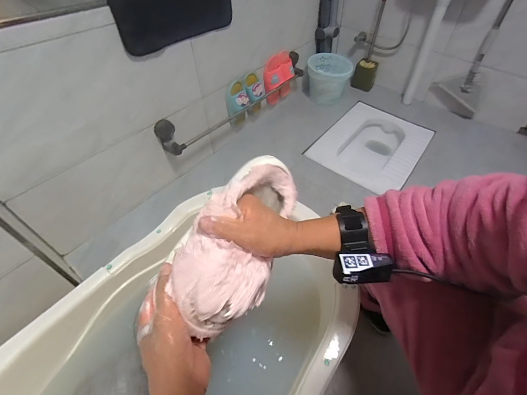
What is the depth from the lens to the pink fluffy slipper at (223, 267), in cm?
35.7
